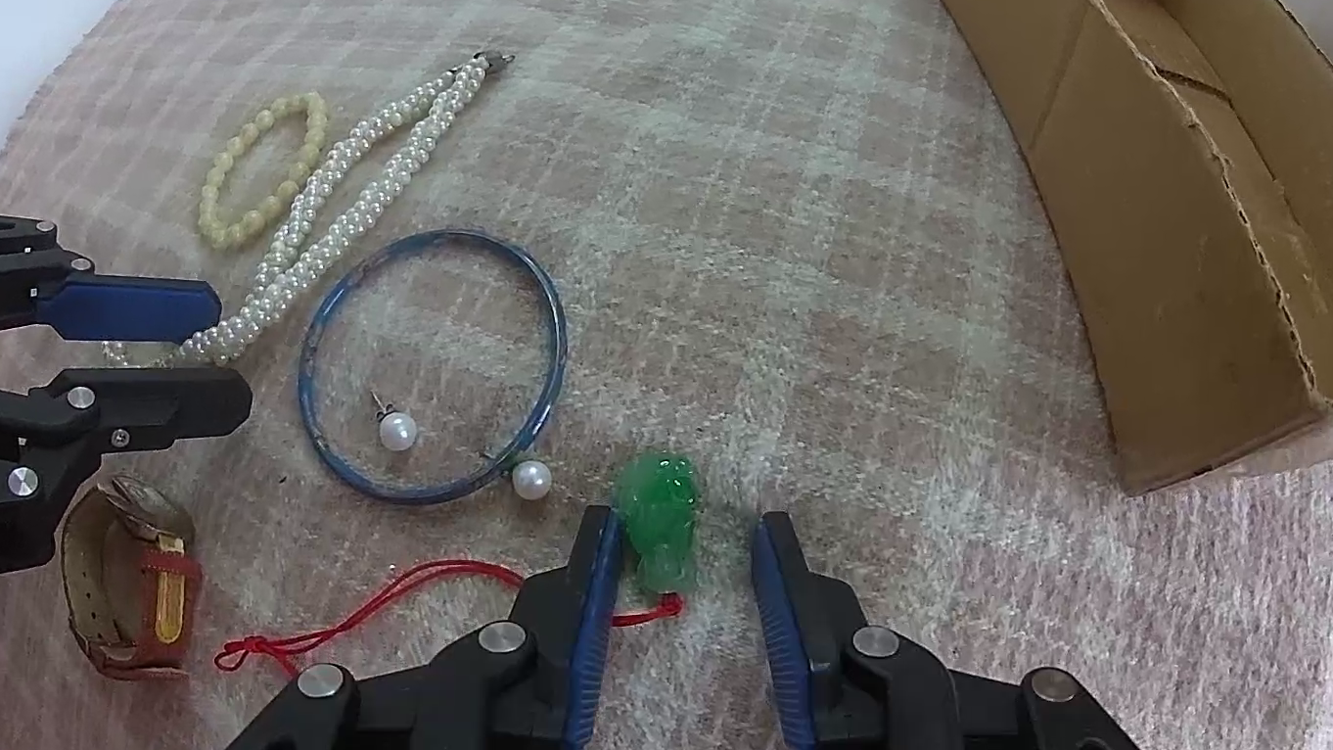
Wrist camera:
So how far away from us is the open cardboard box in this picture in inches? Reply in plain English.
The depth is 3.4 inches.
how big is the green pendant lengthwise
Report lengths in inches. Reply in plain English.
It's about 1.2 inches long.
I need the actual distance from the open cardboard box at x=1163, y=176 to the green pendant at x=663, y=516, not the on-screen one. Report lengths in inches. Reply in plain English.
roughly 4.8 inches
